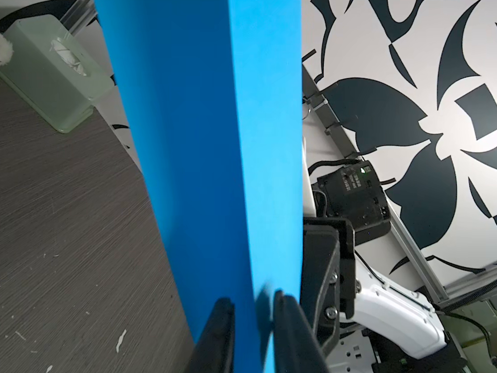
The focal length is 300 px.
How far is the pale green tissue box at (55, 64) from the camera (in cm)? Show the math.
Actual span ≈ 15.2 cm
Edges: (22, 98), (78, 42)
Span in pixels = sqrt((78 - 22)^2 + (98 - 42)^2) = 79 px
Depth = focal length * actual span / span in pixels = 300 * 15.2 / 79 = 57.7 cm
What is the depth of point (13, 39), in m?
0.537
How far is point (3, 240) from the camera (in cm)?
43.5
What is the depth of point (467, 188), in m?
0.656
